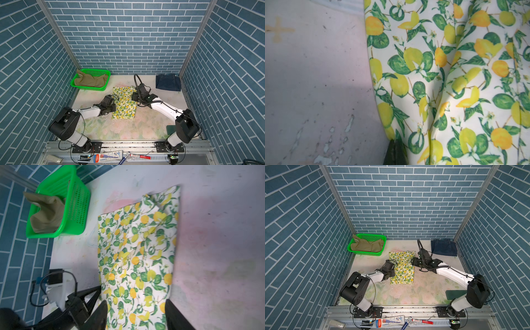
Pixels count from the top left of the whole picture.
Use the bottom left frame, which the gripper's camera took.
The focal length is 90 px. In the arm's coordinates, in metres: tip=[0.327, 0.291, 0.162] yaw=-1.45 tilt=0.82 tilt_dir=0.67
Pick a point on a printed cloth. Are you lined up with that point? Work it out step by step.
Printed cloth: at (136, 250)
Spot straight below the gripper: (164, 285)
Error right in the picture ≈ -0.072 m
Error up in the picture ≈ 0.084 m
Picture right, in the arm's axes = (cos(yaw), sin(yaw)) = (cos(-1.45), sin(-1.45)) = (0.121, -0.993)
Picture up, in the arm's axes = (-sin(yaw), cos(yaw)) = (0.993, 0.121)
Move = error right × picture right + error up × picture up = -0.072 × (0.121, -0.993) + 0.084 × (0.993, 0.121) = (0.075, 0.082) m
Goal = tip + move = (0.327, 0.291) + (0.075, 0.082) = (0.402, 0.373) m
Distance to move = √(0.075² + 0.082²) = 0.111 m
Lined up (within 0.02 m)? 0.111 ≥ 0.02, so no
